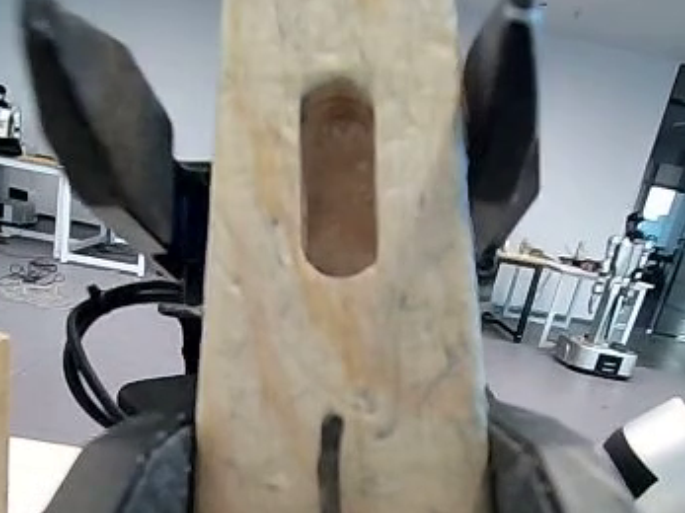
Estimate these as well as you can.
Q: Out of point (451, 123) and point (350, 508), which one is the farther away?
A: Point (451, 123)
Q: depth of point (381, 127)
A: 3.7 inches
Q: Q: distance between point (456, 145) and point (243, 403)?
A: 1.9 inches
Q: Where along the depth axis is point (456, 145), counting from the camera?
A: 3.7 inches
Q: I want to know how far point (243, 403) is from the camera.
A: 3.1 inches
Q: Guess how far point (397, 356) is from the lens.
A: 3.2 inches
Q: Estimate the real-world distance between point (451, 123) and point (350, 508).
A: 2.3 inches
